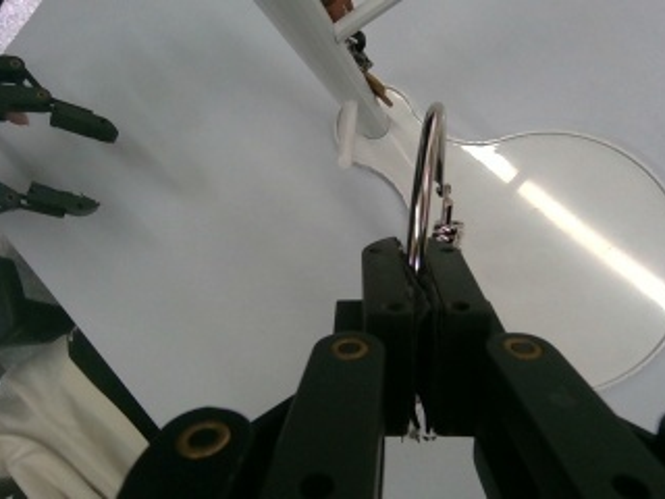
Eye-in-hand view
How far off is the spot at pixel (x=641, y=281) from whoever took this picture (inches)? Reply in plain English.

The spot at pixel (x=641, y=281) sits 10.5 inches from the camera.

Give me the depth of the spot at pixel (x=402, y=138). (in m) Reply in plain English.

The spot at pixel (x=402, y=138) lies at roughly 0.312 metres from the camera.

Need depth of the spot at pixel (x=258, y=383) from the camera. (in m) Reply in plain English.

From where the picture was taken, the spot at pixel (x=258, y=383) is about 0.349 metres away.

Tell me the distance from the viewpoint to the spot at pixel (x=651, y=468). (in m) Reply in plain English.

The estimated depth of the spot at pixel (x=651, y=468) from the camera is 0.045 metres.

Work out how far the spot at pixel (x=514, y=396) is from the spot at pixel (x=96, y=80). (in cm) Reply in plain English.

The Euclidean distance from the spot at pixel (x=514, y=396) to the spot at pixel (x=96, y=80) measures 43.8 centimetres.

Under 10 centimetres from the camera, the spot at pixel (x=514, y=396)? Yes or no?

Yes

